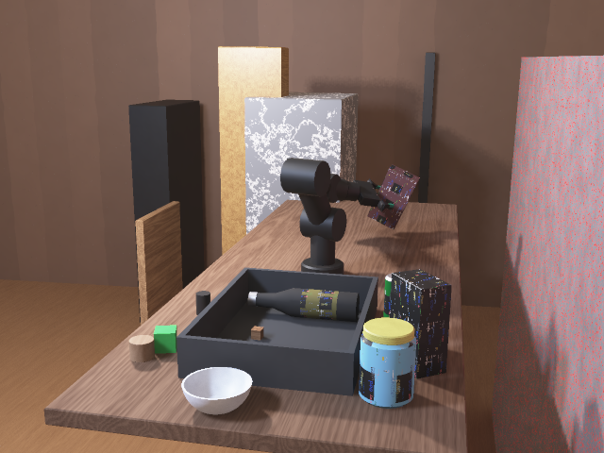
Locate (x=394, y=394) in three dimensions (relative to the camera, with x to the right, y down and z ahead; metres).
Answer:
(0.144, 0.260, 1.054)

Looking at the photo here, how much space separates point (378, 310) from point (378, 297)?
84 mm

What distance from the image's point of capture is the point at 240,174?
8.873 feet

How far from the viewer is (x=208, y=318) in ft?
4.152

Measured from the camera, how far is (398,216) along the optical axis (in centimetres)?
203.3

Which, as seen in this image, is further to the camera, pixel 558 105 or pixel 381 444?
pixel 558 105

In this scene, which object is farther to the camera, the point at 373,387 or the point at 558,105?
the point at 558,105

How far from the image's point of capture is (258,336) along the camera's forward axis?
1.311 metres

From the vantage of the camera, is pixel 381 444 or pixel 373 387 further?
pixel 373 387

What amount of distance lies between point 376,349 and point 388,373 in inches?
1.64

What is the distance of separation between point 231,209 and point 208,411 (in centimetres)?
176.3

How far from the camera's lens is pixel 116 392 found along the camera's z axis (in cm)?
111.3

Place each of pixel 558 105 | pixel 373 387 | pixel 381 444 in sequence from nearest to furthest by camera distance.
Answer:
1. pixel 381 444
2. pixel 373 387
3. pixel 558 105

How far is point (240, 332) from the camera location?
134.7 centimetres

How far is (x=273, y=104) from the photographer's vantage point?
2540 millimetres

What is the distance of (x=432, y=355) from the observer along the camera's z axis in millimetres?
1165

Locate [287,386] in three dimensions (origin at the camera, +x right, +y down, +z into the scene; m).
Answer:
(-0.024, 0.265, 1.124)

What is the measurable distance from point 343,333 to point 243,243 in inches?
28.15

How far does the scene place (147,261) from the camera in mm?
2810

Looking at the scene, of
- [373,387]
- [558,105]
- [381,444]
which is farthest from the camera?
[558,105]

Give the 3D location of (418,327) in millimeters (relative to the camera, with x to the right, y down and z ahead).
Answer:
(197, 171, 1143)

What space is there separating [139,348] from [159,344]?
4.9 centimetres

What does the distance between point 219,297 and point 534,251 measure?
2.941ft
